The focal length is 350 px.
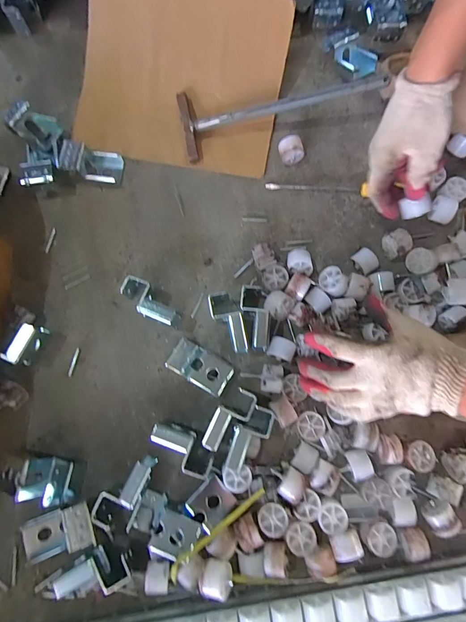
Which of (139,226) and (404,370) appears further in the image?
(139,226)

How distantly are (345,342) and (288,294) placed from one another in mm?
118

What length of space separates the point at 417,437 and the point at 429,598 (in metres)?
0.17

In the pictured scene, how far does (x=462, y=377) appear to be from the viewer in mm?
343

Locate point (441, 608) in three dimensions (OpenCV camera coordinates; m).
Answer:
(0.232, 0.331, 0.388)

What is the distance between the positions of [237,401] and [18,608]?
0.35 m

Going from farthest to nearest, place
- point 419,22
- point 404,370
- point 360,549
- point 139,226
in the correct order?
point 419,22
point 139,226
point 360,549
point 404,370

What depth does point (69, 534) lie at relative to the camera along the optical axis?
0.40m

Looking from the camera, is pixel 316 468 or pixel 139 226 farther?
pixel 139 226

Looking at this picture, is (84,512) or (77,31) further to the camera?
(77,31)

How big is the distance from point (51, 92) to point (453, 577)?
0.87 metres

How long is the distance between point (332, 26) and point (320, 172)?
10.16 inches

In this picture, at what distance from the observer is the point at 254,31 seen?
51.5 centimetres

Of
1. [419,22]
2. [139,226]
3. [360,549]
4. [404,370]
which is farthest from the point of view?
[419,22]

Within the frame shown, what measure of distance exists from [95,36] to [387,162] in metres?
0.44

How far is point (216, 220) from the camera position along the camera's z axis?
51.8cm

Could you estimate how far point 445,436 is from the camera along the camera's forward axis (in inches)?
17.93

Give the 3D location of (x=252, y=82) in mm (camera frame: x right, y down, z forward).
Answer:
(30, -351, 537)

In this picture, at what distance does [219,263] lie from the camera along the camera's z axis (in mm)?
506

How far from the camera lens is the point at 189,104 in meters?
0.53

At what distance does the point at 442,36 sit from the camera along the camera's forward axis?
32.8cm

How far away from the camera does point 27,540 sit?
412 millimetres

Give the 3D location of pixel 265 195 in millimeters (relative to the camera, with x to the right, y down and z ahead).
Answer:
(49, -175, 527)
